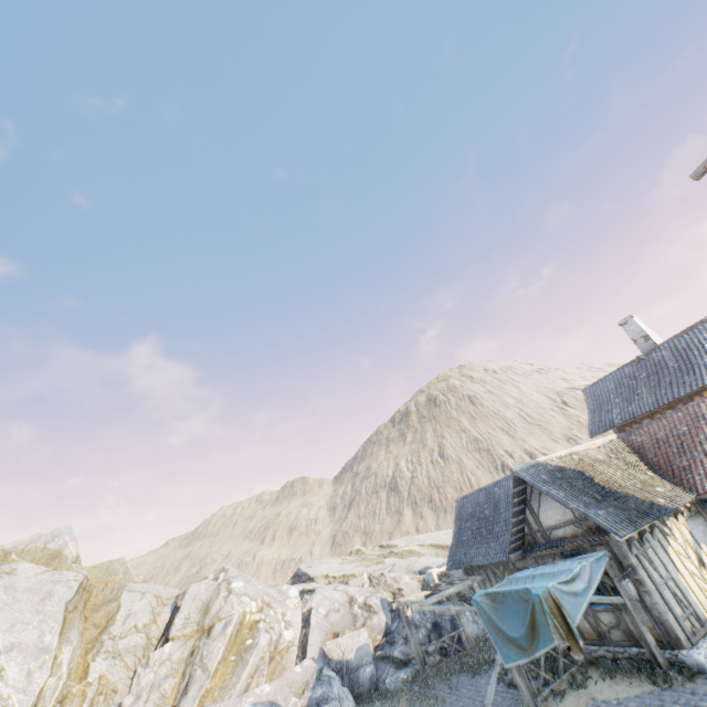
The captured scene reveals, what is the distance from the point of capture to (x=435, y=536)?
1389 inches

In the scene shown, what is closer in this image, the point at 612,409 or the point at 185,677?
the point at 185,677

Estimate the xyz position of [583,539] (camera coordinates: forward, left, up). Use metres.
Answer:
(12.48, -8.13, -6.57)

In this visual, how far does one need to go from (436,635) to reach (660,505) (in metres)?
13.0

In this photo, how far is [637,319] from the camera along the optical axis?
851 inches

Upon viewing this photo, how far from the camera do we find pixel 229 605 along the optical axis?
1878 cm

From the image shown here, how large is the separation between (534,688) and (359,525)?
243ft

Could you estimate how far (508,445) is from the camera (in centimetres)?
7400

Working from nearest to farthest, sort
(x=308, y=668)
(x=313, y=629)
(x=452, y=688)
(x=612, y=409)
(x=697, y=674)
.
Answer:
(x=697, y=674) → (x=452, y=688) → (x=308, y=668) → (x=313, y=629) → (x=612, y=409)

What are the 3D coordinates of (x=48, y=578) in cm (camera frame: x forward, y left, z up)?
(1819, 1572, -1157)

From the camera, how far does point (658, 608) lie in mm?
10469

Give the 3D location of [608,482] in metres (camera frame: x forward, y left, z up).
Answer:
(13.83, -9.96, -5.03)

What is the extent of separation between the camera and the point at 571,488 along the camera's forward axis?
13.0 metres

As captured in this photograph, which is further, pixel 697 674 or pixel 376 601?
pixel 376 601

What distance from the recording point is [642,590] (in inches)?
426

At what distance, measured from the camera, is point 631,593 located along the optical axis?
34.6ft

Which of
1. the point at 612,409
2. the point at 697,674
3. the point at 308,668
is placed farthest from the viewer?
the point at 612,409

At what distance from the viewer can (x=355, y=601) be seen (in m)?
22.0

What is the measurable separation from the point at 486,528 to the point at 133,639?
62.2 feet

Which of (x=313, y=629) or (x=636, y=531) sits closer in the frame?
(x=636, y=531)

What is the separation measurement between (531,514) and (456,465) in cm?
6630

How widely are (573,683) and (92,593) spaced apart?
76.7 feet

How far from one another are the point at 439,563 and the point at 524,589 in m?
19.1
